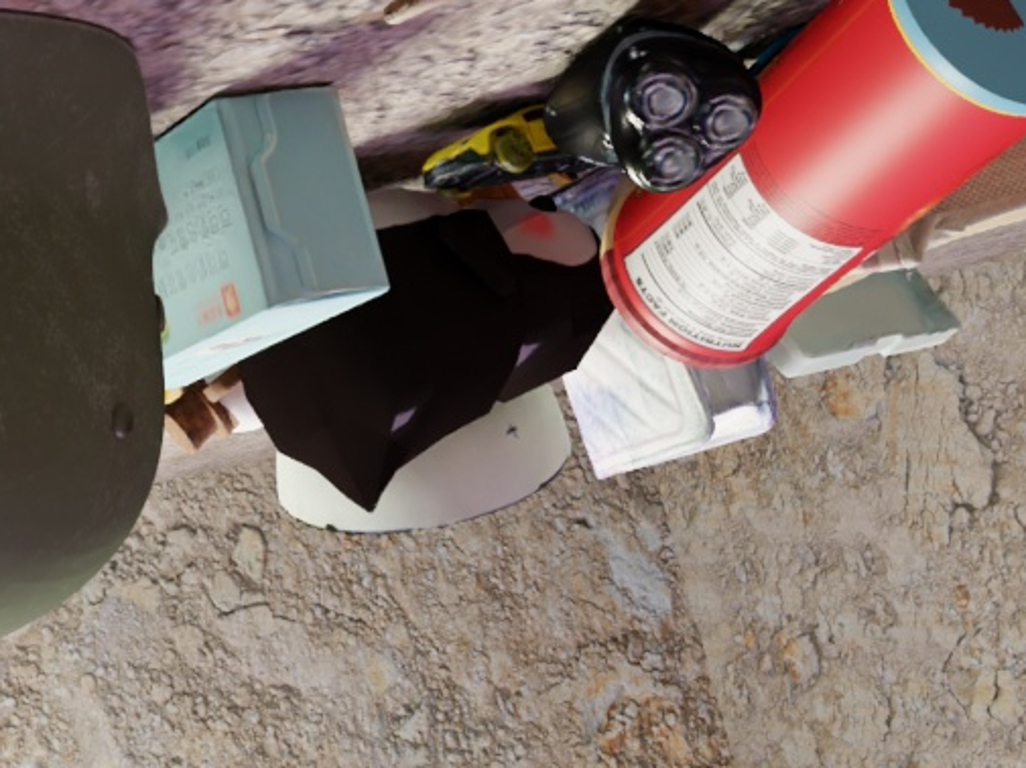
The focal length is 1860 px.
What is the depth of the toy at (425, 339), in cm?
85.0
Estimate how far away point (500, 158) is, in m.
0.754
